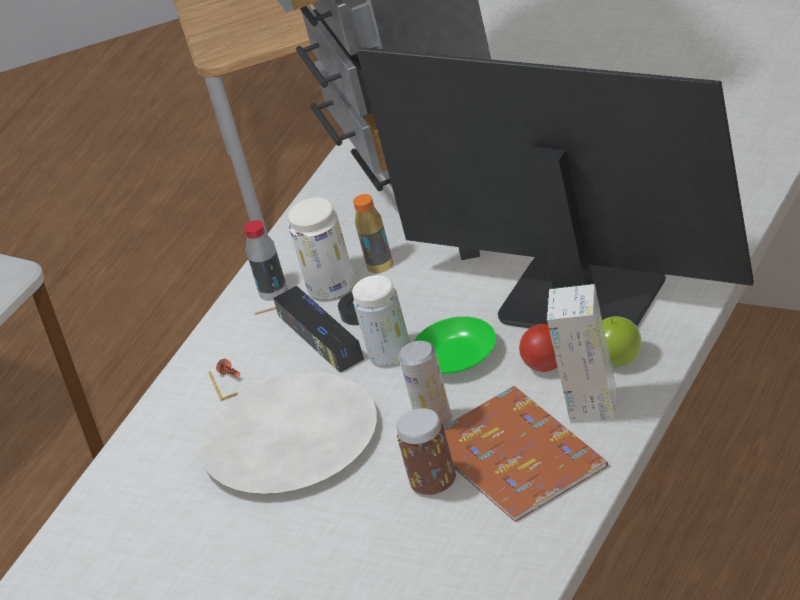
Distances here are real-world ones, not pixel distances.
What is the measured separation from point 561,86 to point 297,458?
2.136 ft

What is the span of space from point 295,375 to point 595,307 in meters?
0.52

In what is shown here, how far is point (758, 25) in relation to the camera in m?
4.43

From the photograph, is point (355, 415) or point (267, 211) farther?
point (267, 211)

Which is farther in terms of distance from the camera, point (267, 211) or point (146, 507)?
point (267, 211)

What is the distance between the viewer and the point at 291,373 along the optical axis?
12.942ft

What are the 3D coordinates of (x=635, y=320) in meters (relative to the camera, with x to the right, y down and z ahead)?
(0.344, 0.030, 3.857)

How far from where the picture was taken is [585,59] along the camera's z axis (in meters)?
4.46

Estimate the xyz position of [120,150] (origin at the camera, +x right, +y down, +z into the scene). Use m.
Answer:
(-0.630, -0.337, 5.948)

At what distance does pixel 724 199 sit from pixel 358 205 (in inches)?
24.48

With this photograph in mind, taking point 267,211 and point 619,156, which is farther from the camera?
point 267,211

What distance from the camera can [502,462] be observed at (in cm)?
367.0

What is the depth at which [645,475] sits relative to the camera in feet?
15.49

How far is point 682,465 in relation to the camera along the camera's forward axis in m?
4.72

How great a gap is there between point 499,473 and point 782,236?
141.6cm

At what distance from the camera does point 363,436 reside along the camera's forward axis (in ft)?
12.37

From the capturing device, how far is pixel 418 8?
392.7 centimetres
